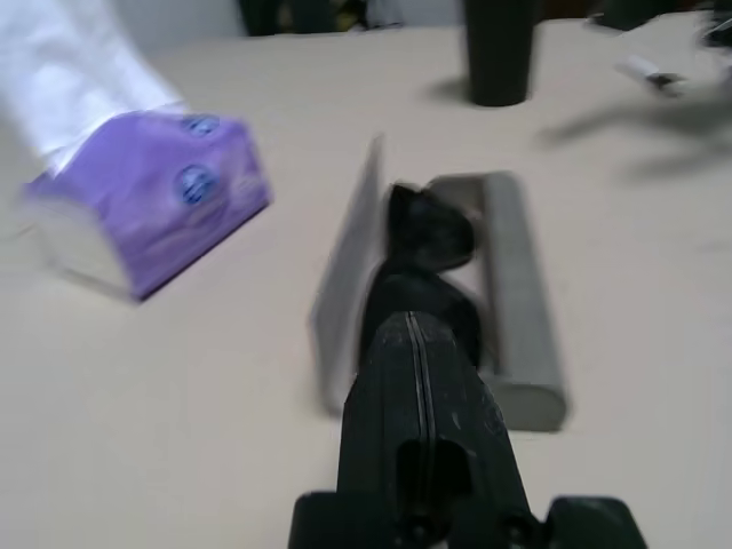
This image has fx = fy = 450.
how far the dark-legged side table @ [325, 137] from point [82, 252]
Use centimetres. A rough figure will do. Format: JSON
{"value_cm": null}
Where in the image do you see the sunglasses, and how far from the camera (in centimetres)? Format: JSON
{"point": [430, 230], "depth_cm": 24}
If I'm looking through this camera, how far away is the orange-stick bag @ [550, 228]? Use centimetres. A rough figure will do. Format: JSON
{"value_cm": null}
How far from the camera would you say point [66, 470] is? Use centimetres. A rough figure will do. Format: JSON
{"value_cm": 17}
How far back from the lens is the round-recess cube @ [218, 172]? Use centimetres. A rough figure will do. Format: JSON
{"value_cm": null}
